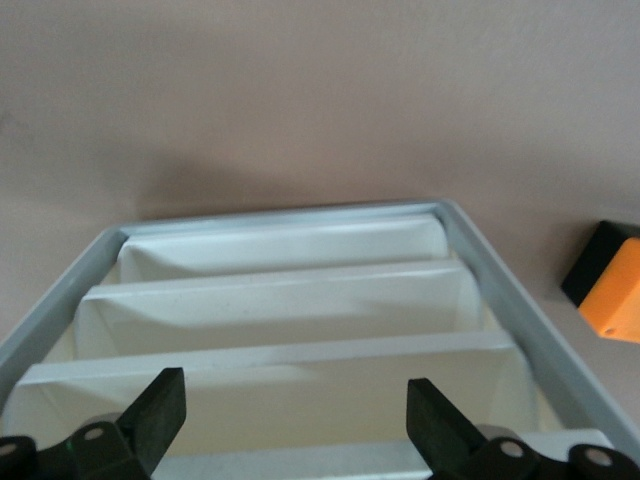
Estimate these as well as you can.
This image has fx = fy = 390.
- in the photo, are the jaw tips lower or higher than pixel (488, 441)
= higher
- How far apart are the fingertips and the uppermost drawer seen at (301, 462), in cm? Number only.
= 2.8
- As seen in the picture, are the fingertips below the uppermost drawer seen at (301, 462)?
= no
